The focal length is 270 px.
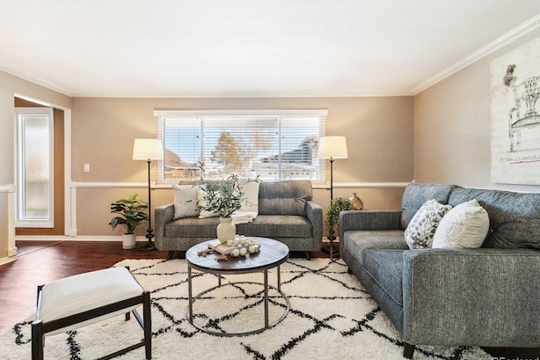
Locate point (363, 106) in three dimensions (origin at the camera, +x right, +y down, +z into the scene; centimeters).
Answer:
(144, -113, 413)

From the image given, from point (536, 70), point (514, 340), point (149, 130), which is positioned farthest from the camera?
point (149, 130)

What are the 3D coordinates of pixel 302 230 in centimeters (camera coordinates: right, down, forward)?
(37, 58, 310)

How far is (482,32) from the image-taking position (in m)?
2.36

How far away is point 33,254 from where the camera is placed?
3421mm

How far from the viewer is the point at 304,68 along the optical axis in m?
3.12

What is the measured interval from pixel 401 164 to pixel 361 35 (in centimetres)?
241

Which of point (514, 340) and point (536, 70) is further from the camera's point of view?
point (536, 70)

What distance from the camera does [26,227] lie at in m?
4.22

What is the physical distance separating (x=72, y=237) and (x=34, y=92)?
2144mm

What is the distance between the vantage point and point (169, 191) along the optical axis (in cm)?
416

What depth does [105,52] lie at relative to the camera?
268cm

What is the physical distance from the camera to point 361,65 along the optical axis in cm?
306

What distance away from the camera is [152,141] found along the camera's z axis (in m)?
3.77

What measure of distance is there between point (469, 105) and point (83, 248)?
17.0 feet

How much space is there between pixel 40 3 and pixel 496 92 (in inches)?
153

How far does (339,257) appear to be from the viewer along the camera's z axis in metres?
3.27

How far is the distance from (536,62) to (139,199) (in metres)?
4.74

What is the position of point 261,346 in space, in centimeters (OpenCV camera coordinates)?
(-5, 100, 160)

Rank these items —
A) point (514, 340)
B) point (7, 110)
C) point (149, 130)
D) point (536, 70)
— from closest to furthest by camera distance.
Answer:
point (514, 340)
point (536, 70)
point (7, 110)
point (149, 130)

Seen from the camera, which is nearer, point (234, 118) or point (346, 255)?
point (346, 255)

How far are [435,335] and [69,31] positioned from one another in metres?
3.45

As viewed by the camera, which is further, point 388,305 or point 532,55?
point 532,55
